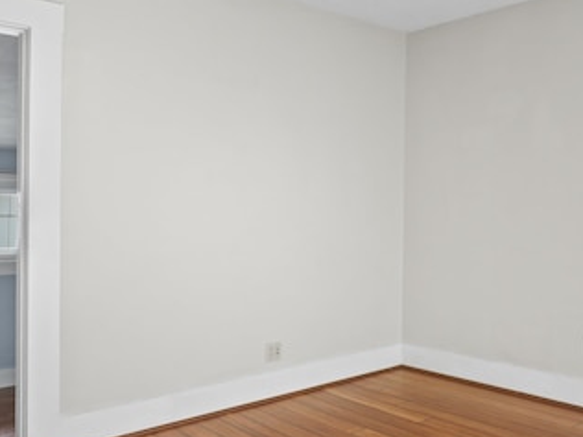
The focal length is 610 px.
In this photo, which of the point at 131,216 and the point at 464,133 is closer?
the point at 131,216

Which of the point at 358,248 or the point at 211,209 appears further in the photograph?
the point at 358,248

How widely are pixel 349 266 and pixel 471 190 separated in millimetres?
1039

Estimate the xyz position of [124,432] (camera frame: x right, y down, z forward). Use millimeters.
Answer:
(-865, 1143, 3436)

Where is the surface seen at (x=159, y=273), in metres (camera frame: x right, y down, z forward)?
(-0.72, 0.31, 3.60)

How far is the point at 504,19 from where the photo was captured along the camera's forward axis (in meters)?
3.97

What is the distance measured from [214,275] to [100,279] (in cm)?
66

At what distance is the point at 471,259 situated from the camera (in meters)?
4.19

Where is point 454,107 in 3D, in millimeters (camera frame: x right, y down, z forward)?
(1204, -816, 4322)

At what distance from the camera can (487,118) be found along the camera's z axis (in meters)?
4.07

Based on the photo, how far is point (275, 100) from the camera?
4.04 meters

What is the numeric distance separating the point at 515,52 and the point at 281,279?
2185 mm

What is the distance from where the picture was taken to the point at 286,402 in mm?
3909

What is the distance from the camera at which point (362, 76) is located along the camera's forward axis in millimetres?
4486

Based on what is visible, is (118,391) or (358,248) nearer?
(118,391)

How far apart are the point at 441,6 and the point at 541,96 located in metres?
0.93

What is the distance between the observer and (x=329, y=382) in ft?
14.0

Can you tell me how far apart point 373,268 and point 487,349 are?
1040 millimetres

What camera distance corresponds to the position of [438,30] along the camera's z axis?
4.46 metres

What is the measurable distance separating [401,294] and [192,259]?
1.80 m

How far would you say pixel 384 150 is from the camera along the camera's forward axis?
462 cm
